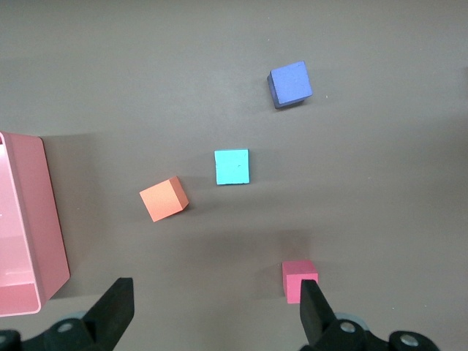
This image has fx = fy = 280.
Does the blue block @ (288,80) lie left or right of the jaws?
Right
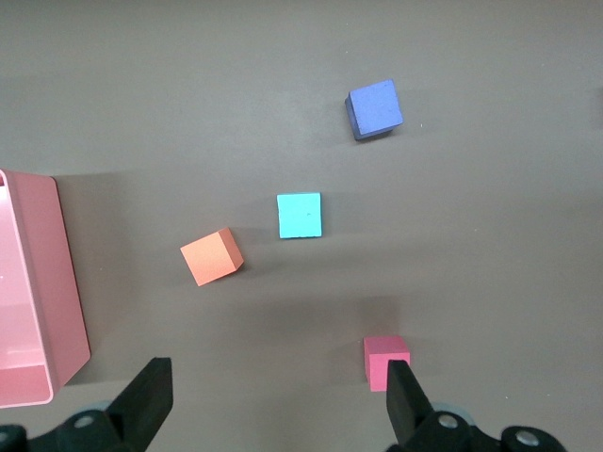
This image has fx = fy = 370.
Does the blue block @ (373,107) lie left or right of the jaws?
Right
